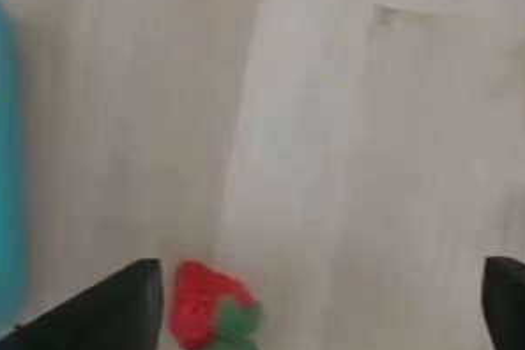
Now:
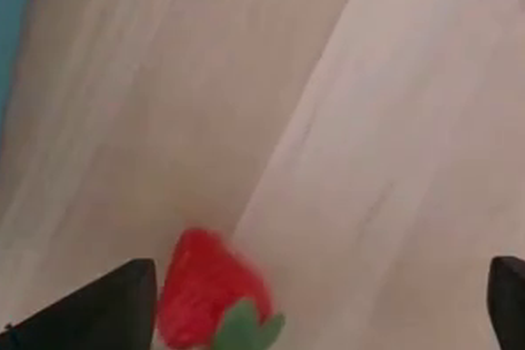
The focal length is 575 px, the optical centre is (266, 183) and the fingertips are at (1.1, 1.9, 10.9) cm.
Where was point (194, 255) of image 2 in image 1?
[188, 280]
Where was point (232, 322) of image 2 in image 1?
[225, 318]
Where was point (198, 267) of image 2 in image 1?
[192, 286]
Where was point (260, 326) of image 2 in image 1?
[245, 314]
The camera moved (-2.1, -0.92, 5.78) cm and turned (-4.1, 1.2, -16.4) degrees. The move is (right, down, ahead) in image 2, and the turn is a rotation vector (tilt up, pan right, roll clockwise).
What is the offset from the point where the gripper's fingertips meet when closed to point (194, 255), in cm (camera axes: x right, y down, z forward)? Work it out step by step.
In image 1: (188, 280)
Lens distortion: small
Corrected for the turn = (188, 280) rotated by (4.1, -1.2, 16.4) degrees = (158, 211)
Parallax in y = 211 − 255 = -44 px
Pixels from centre = 211 − 183 = 28 px
Depth = (focal length × move down − pixels from centre × move ahead) ÷ parallax = (575 × (-0.92) − 28 × 5.78) ÷ (-44) = (-529 − 161.84) ÷ (-44) = -690.84 ÷ (-44) = 15.7 cm
Right of the camera = (x − centre x) × depth ÷ focal length = (194 − 266) × 15.7 ÷ 575 = -2.0 cm
Down from the camera = (y − centre y) × depth ÷ focal length = (255 − 183) × 15.7 ÷ 575 = 2.0 cm
Offset = (right, down, depth) − fingertips = (-2.0, 2.0, 15.7) − (1.1, 1.9, 10.9) = (-3.1, 0.1, 4.8) cm
If I closed now, would that point be between the fingertips? no
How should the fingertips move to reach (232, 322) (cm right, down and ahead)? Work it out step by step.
In image 1: (225, 318)
Lens distortion: small
Corrected for the turn = (225, 318) rotated by (4.1, -1.2, 16.4) degrees = (183, 258)
Parallax in y = 258 − 322 = -64 px
Pixels from centre = 258 − 183 = 75 px
Depth = (focal length × move down − pixels from centre × move ahead) ÷ parallax = (575 × (-0.92) − 75 × 5.78) ÷ (-64) = (-529 − 433.5) ÷ (-64) = -962.5 ÷ (-64) = 15.0 cm
Right of the camera = (x − centre x) × depth ÷ focal length = (232 − 266) × 15.0 ÷ 575 = -0.9 cm
Down from the camera = (y − centre y) × depth ÷ focal length = (322 − 183) × 15.0 ÷ 575 = 3.6 cm
Offset = (right, down, depth) − fingertips = (-0.9, 3.6, 15.0) − (1.1, 1.9, 10.9) = (-2.0, 1.7, 4.1) cm
If I closed now, would that point be between the fingertips? no
